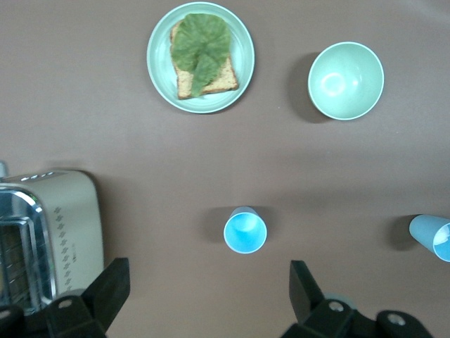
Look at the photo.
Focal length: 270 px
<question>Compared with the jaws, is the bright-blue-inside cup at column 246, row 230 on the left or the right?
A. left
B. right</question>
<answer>B</answer>
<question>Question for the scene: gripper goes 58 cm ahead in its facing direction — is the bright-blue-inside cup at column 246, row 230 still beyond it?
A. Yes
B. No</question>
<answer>B</answer>
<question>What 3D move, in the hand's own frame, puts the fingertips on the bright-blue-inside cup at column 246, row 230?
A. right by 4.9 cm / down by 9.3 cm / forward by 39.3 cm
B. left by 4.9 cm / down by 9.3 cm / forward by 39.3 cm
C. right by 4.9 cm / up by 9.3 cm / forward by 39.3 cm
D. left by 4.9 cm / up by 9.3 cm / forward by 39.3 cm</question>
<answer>A</answer>
